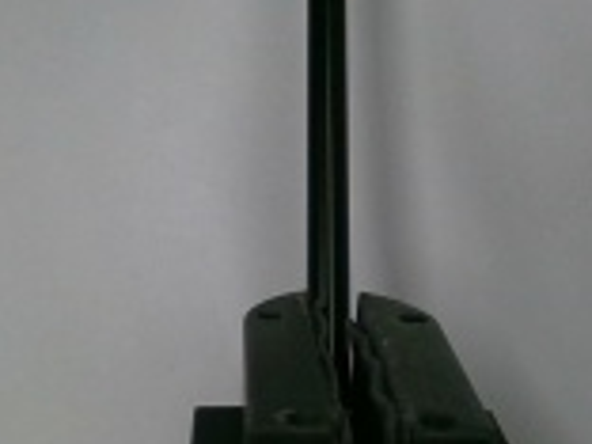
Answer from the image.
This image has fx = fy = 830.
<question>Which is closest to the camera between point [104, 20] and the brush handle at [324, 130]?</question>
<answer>brush handle at [324, 130]</answer>
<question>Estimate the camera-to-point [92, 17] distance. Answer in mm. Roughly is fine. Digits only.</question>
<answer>152</answer>
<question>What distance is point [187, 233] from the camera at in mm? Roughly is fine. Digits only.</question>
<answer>141</answer>
